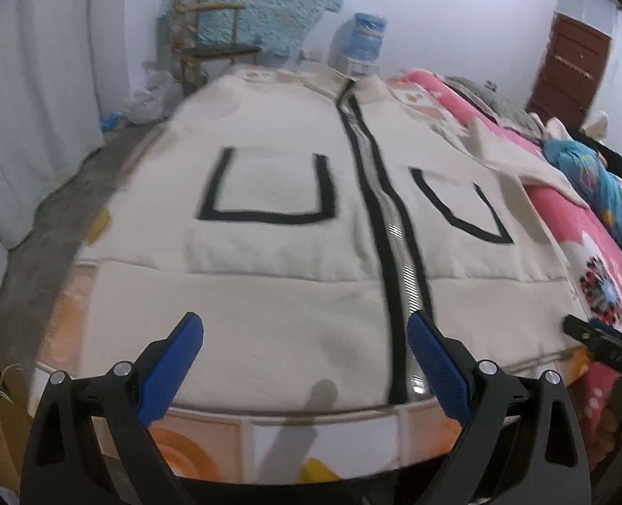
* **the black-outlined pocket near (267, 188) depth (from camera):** 0.233 m.
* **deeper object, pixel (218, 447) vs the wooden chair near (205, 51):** The wooden chair near (205, 51).
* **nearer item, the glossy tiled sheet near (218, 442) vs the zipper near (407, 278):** The glossy tiled sheet.
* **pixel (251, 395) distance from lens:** 0.129 m.
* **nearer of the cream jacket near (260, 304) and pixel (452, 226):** The cream jacket near (260, 304).
